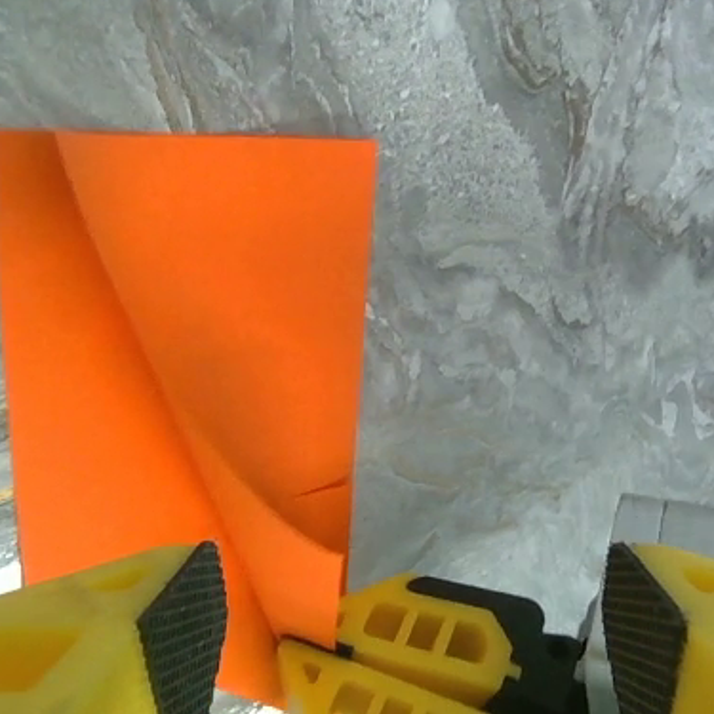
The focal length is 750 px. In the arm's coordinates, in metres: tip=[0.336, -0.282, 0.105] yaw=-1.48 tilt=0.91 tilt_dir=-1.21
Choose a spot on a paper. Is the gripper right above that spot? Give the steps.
Paper: pixel (185, 341)
Going straight down, the gripper lands at: (59, 413)
Offset right in the picture ~ 0.029 m
Offset up in the picture ~ 0.009 m
Picture right, in the arm's axes = (cos(yaw), sin(yaw)) = (cos(-1.48), sin(-1.48)) = (0.091, -0.996)
Picture up, in the arm's axes = (-sin(yaw), cos(yaw)) = (0.996, 0.091)
Move = offset right * picture right + offset up * picture up = 0.029 * (0.091, -0.996) + 0.009 * (0.996, 0.091) = (0.012, -0.028) m
Target = tip + move = (0.336, -0.282) + (0.012, -0.028) = (0.348, -0.310) m
Distance to move = sqrt(0.012**2 + (-0.028)**2) = 0.030 m
Lined up (within 0.02 m)? 0.030 >= 0.02, so no
